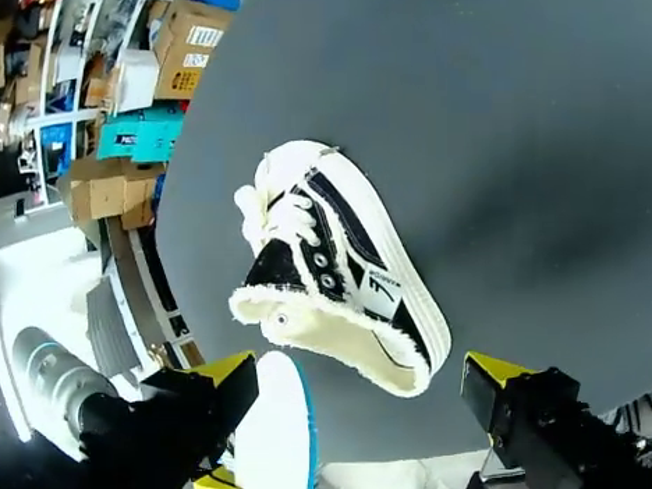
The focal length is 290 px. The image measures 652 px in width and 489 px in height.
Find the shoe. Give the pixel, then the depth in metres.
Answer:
(336, 268), 0.206 metres

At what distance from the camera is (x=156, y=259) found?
1909 mm

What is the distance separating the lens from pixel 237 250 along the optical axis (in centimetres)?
43.3

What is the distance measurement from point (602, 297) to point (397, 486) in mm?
2220

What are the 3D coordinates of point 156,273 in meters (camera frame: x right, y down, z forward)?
(-1.236, 0.207, 1.870)

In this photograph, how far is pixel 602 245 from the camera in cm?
13.6

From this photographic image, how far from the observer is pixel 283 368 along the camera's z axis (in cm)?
17.9

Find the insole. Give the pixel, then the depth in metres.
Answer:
(276, 461), 0.147 metres

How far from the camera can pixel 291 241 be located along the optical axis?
0.209m

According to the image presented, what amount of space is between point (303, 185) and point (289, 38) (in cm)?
20.9

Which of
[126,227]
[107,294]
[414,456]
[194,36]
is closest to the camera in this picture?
[414,456]

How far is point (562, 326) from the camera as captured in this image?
16.4cm

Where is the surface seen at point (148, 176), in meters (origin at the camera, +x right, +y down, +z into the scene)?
(-1.183, -0.444, 1.644)

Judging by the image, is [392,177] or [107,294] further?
[107,294]

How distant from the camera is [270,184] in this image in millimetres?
250

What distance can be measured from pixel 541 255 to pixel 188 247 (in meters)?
0.606

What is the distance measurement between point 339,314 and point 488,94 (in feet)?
0.631

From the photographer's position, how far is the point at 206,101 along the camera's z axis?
17.18 inches

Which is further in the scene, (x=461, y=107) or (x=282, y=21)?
(x=282, y=21)
